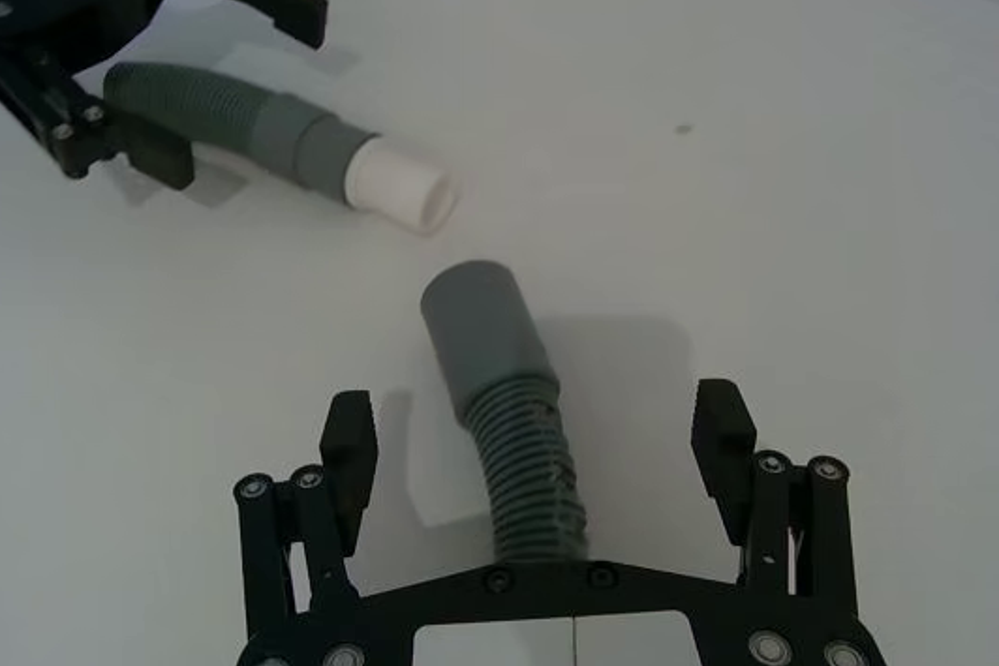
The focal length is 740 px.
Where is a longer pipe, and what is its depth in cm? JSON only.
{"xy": [521, 447], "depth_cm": 16.1}
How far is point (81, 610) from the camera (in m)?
0.172
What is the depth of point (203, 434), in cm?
19.5
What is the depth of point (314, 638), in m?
0.108
